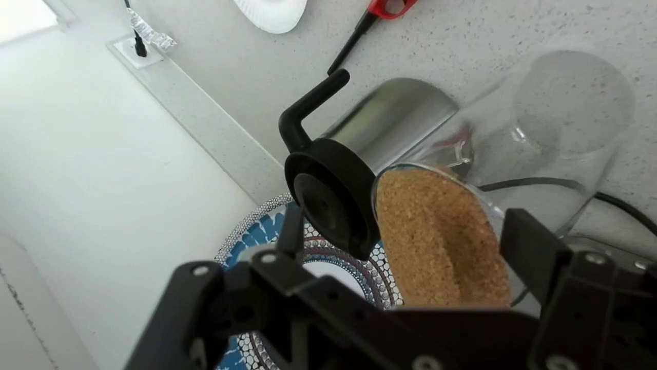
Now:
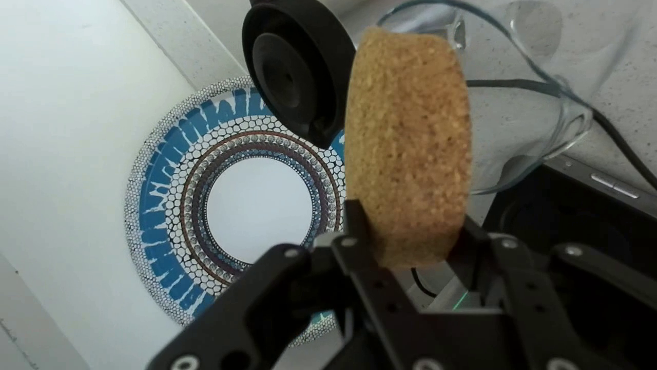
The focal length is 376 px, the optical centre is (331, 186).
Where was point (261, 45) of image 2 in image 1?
[300, 182]
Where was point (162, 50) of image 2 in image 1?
[227, 173]
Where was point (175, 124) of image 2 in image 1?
[239, 239]
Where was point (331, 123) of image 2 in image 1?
[366, 238]
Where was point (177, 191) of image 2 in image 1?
hidden
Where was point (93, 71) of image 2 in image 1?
[173, 200]
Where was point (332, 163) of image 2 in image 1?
[382, 261]
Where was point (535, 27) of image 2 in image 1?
[538, 133]
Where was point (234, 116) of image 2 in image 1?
hidden
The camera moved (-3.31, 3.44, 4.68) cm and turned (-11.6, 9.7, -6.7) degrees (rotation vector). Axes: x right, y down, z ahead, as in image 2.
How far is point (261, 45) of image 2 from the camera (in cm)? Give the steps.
Same point in image 1: (300, 182)
Lens distortion: small
Without the rotation = (300, 182) rotated by (11.6, -9.7, 6.7) degrees = (238, 96)
Parallax in y = 96 - 45 = 51 px
Pixels from centre = 96 - 186 = -90 px
Depth = (focal length * move down - pixels from centre * move ahead) / parallax = (376 * 3.44 - (-90) * 4.68) / 51 = (1293.44 - (-421.2)) / 51 = 1714.64 / 51 = 33.6 cm
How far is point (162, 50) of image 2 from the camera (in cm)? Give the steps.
Same point in image 1: (227, 173)
Lens distortion: small
Without the rotation = (227, 173) rotated by (11.6, -9.7, 6.7) degrees = (157, 74)
Parallax in y = 74 - 50 = 24 px
Pixels from centre = 74 - 186 = -112 px
Depth = (focal length * move down - pixels from centre * move ahead) / parallax = (376 * 3.44 - (-112) * 4.68) / 24 = (1293.44 - (-524.16)) / 24 = 1817.6 / 24 = 75.7 cm
